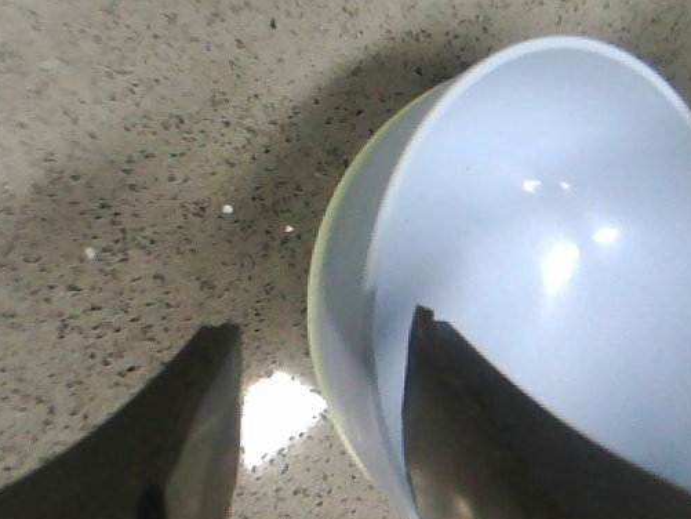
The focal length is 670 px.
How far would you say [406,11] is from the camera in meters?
0.229

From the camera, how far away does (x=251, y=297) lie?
0.223 metres

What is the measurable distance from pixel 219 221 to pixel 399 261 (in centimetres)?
6.0

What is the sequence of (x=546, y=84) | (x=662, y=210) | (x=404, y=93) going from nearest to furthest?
1. (x=546, y=84)
2. (x=662, y=210)
3. (x=404, y=93)

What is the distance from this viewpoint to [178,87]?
0.708ft

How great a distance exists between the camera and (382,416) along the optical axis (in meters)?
0.138

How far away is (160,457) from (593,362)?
0.182 m

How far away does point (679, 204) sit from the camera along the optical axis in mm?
205

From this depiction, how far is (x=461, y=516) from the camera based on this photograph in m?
0.092

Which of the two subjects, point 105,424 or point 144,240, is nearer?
point 105,424

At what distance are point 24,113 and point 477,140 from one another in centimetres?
14.1

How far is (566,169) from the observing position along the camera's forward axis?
215mm

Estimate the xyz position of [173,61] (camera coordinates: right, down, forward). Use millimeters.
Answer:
(-56, -64, 215)

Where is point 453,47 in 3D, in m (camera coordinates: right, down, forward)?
(0.038, -0.074, 0.233)

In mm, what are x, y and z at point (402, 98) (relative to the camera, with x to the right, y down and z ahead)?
(19, -55, 230)

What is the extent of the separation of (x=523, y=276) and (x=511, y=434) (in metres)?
0.151

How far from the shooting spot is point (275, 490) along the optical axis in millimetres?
226

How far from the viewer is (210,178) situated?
219 mm

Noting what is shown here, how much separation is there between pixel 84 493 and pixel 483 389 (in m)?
0.051

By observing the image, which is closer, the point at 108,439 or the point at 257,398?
the point at 108,439

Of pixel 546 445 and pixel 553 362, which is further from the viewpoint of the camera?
pixel 553 362

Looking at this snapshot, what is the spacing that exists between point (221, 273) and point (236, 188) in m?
0.028

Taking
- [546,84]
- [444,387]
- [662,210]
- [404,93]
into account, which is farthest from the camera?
[404,93]
